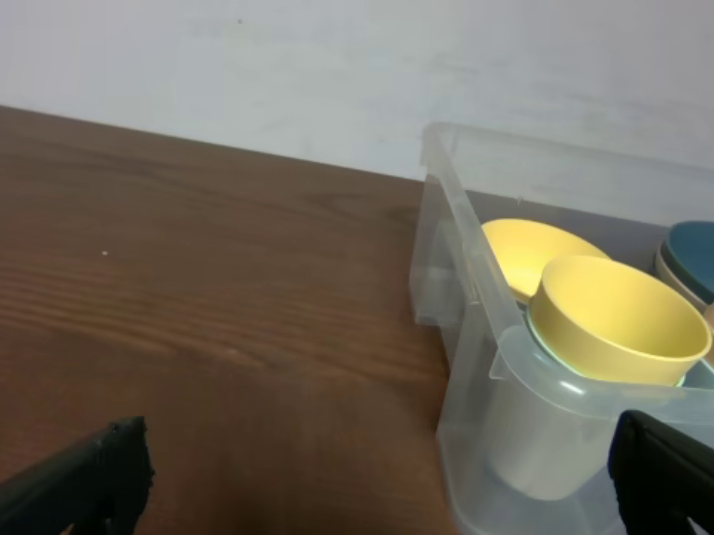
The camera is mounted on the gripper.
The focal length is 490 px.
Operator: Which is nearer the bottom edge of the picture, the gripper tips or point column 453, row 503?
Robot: point column 453, row 503
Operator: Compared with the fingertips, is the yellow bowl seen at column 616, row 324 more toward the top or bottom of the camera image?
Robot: top
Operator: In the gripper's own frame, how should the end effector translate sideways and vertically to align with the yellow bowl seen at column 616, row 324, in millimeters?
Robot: right 122 mm and down 58 mm
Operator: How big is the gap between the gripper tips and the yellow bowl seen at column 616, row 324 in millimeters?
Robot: approximately 189 mm
